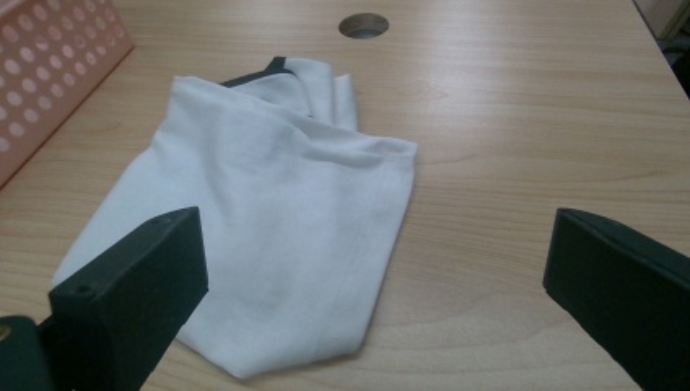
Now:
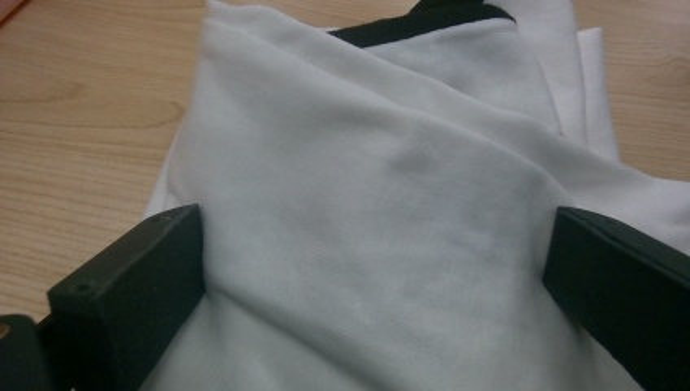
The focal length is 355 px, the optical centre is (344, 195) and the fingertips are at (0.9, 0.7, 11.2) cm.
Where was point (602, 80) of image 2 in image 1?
[349, 96]
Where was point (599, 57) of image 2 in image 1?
[348, 87]
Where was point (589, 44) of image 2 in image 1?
[342, 81]
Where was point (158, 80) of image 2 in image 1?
[154, 117]
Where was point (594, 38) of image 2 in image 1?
[345, 79]
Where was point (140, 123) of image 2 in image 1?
[144, 136]
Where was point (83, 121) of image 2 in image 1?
[120, 137]
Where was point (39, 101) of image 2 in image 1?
[101, 131]
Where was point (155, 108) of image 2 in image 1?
[151, 128]
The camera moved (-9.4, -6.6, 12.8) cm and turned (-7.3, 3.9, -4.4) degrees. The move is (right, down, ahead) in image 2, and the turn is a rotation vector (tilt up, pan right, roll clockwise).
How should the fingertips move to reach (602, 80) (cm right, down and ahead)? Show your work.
Match in image 1: (349, 96)
Lens distortion: small
Corrected for the turn = (349, 96) rotated by (7.3, -3.9, 4.4) degrees = (334, 45)
Disparity in x = 334 - 602 = -268 px
Pixels from centre = 334 - 344 = -10 px
Depth = (focal length * move right - pixels from centre * move ahead) / disparity = (355 * (-9.4) - (-10) * 12.8) / (-268) = (-3337 - (-128)) / (-268) = -3209 / (-268) = 12.0 cm
Right of the camera = (x - centre x) * depth / focal length = (602 - 344) * 12.0 / 355 = 8.7 cm
Down from the camera = (y - centre y) * depth / focal length = (80 - 195) * 12.0 / 355 = -3.9 cm
From the fingertips = (right, down, depth) - fingertips = (8.7, -3.9, 12.0) - (0.9, 0.7, 11.2) = (7.8, -4.6, 0.8) cm
Between the fingers? no
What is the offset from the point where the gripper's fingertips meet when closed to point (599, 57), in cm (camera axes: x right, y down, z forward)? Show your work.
Match in image 1: (348, 87)
Lens distortion: small
Corrected for the turn = (348, 87) rotated by (7.3, -3.9, 4.4) degrees = (334, 35)
Disparity in x = 334 - 599 = -265 px
Pixels from centre = 334 - 344 = -10 px
Depth = (focal length * move right - pixels from centre * move ahead) / disparity = (355 * (-9.4) - (-10) * 12.8) / (-265) = (-3337 - (-128)) / (-265) = -3209 / (-265) = 12.1 cm
Right of the camera = (x - centre x) * depth / focal length = (599 - 344) * 12.1 / 355 = 8.7 cm
Down from the camera = (y - centre y) * depth / focal length = (57 - 195) * 12.1 / 355 = -4.7 cm
From the fingertips = (right, down, depth) - fingertips = (8.7, -4.7, 12.1) - (0.9, 0.7, 11.2) = (7.8, -5.4, 0.9) cm
Between the fingers? no
